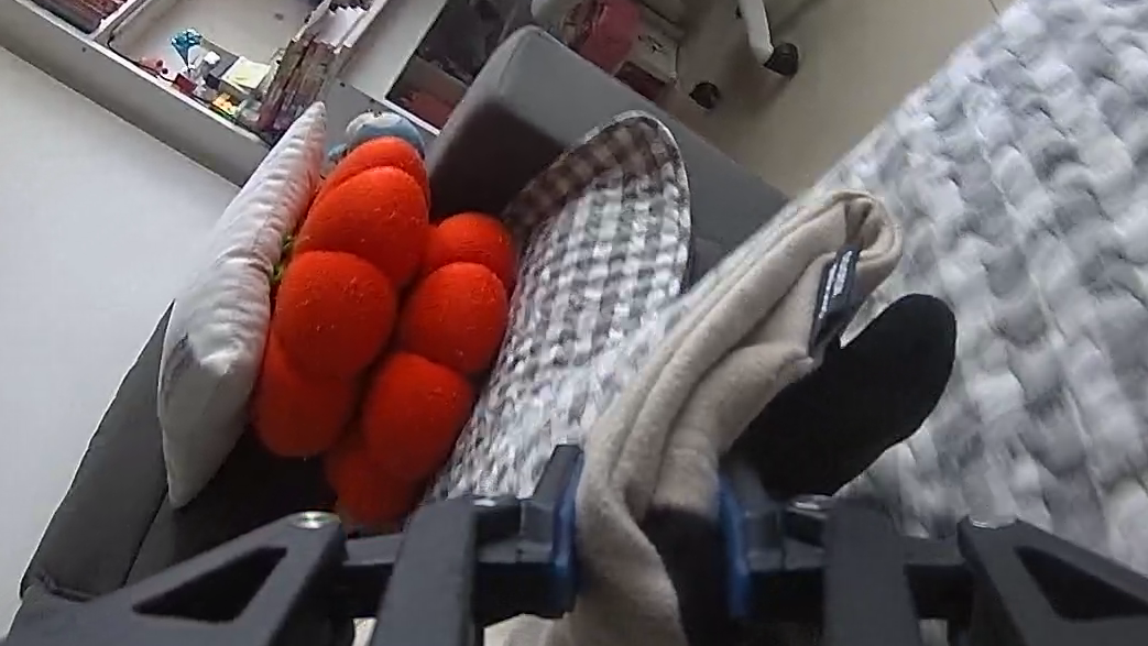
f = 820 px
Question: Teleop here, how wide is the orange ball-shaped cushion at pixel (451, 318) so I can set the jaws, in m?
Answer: 0.107

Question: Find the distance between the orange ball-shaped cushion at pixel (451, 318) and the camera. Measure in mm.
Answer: 805

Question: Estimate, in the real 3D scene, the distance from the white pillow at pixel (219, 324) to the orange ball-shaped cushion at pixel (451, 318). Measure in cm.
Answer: 24.1

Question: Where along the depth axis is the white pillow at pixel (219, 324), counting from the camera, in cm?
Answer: 74.2

